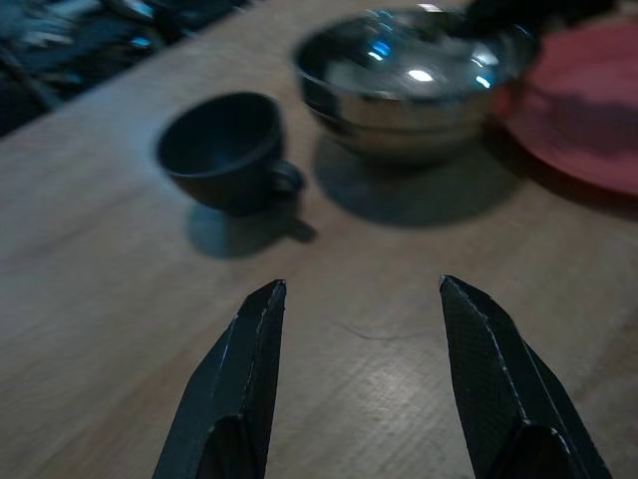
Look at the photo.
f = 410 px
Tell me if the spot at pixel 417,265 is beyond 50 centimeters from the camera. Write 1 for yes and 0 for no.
0
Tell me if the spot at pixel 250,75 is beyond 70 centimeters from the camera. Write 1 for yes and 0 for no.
0
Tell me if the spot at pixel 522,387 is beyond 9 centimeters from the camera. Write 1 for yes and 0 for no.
0
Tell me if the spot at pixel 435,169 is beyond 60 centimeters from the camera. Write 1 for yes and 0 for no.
0
